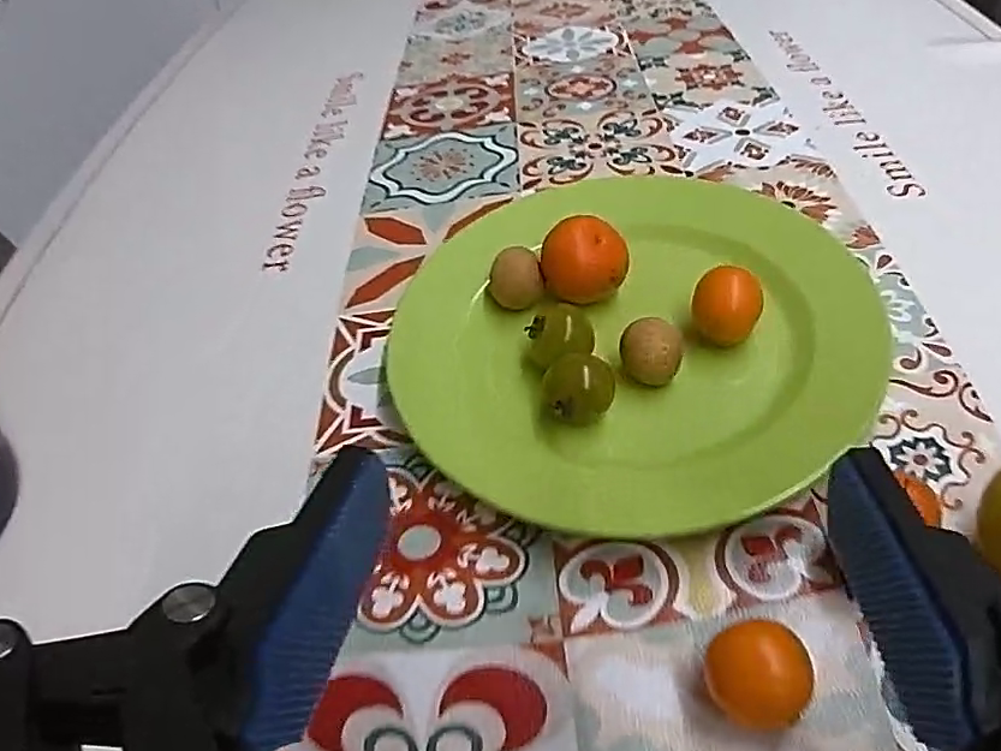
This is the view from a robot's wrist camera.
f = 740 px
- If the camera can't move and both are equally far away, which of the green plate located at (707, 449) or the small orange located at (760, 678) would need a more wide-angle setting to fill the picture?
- The green plate
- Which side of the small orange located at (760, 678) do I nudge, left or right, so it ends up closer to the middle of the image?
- Right
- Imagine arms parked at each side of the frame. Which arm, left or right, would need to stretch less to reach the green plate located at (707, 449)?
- Right
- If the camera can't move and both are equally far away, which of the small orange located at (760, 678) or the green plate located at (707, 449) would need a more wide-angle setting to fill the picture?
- The green plate
